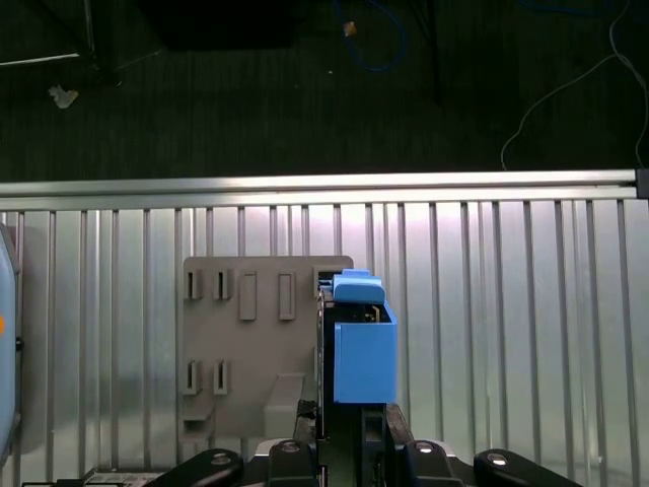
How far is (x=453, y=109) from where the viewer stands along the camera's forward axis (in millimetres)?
1307

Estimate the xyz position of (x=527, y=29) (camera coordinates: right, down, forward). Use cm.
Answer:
(68.0, -73.3, 133.0)

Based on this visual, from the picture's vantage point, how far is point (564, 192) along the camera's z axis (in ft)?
1.639

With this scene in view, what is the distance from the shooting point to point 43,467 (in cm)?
48.4

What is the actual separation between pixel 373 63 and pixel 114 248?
1.100 meters

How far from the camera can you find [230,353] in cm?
48.3

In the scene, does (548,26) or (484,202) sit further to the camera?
(548,26)

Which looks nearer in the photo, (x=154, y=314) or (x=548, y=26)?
(x=154, y=314)

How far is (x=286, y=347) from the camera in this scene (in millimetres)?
483

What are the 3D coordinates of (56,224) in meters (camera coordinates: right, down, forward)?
(-0.335, -0.030, 0.496)

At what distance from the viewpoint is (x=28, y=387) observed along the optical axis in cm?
48.8

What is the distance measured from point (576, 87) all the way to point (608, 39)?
0.204 m

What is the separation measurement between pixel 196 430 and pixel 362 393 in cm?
40.7

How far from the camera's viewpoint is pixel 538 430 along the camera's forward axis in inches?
19.26

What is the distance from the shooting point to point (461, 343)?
49.4 cm

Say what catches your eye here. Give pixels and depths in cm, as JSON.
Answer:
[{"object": "grey fixture plate", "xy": [244, 346], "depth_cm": 48.3}, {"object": "slatted table", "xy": [507, 305], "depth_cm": 49.6}, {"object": "disk", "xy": [364, 355], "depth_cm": 11.9}]

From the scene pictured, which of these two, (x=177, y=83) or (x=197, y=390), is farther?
(x=177, y=83)

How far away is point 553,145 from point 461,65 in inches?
15.71
